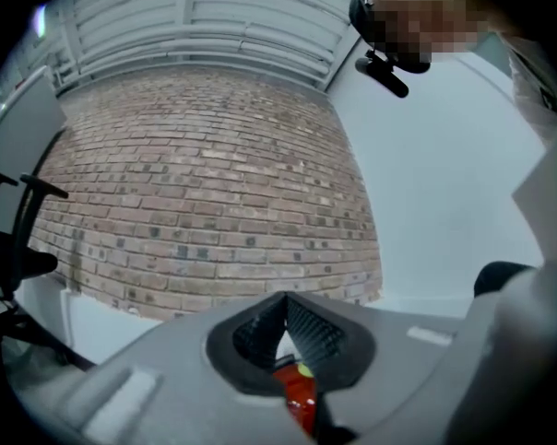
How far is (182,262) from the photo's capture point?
0.42 metres

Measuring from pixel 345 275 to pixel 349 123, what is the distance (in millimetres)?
1263

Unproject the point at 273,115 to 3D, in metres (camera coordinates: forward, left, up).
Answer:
(0.814, 0.034, 0.729)

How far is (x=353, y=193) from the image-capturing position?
815mm

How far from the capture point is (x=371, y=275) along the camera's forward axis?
0.67 meters

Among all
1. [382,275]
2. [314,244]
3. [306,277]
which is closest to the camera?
[306,277]

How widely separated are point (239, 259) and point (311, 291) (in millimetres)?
322

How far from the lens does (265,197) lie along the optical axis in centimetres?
60.0

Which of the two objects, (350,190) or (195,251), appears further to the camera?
(350,190)

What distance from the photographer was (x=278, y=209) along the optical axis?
605mm

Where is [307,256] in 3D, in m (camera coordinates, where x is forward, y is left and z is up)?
(0.579, -0.124, -0.146)

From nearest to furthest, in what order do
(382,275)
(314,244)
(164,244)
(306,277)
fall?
(164,244)
(306,277)
(314,244)
(382,275)

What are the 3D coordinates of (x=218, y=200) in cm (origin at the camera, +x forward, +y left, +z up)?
(52.8, 24.1, 8.9)

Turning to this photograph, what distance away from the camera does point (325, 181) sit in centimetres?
76.0

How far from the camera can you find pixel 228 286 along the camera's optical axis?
446 millimetres

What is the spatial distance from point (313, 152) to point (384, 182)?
499 millimetres

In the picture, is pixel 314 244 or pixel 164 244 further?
pixel 314 244

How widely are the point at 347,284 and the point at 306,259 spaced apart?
256 mm

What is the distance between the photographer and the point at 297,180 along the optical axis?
2.268 feet

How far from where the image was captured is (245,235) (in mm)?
524

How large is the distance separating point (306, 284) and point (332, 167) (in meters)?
0.71

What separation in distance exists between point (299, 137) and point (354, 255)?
2.564 ft

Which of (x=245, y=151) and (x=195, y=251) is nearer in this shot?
(x=195, y=251)
